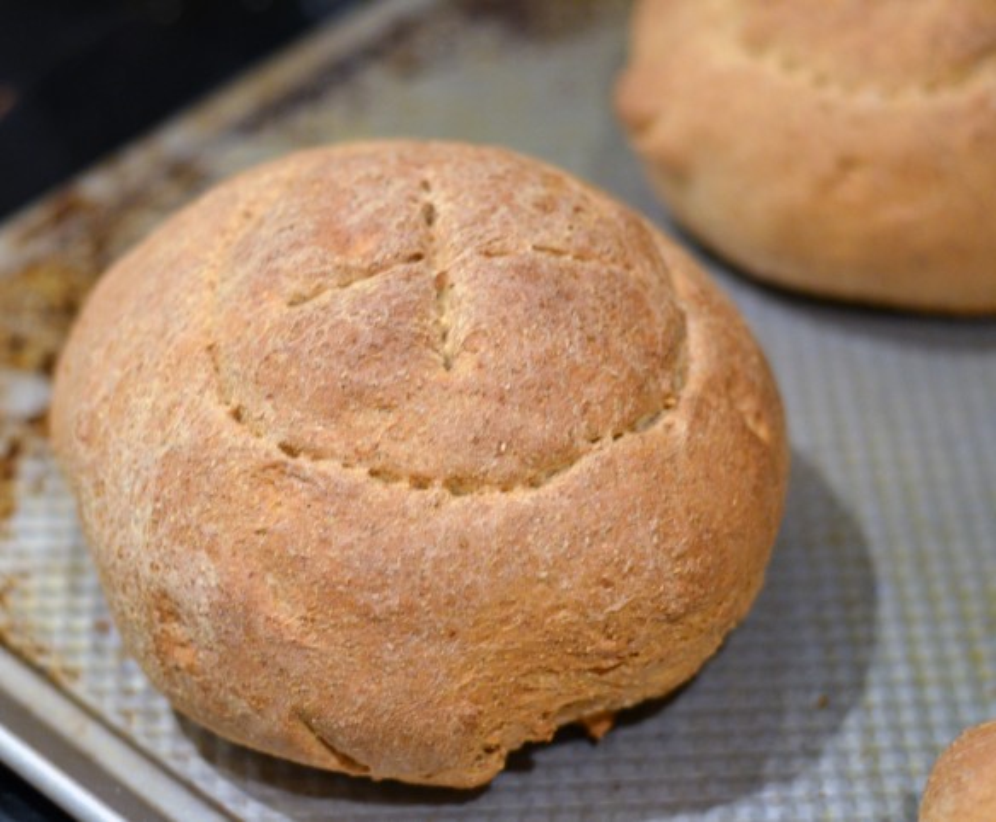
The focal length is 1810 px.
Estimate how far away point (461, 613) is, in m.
0.325
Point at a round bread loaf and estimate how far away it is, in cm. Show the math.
Position in the image: (416, 459)
Opposite edges: (53, 428), (780, 490)
Span in pixels = √((780 - 53)² + (490 - 428)²) = 730 px
Physical span ≈ 13.5 cm
Distance from the camera = focal length · physical span / span in pixels = 1810 · 13.5 / 730 = 33.5 cm
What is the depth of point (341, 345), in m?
0.334
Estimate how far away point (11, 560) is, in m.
0.398
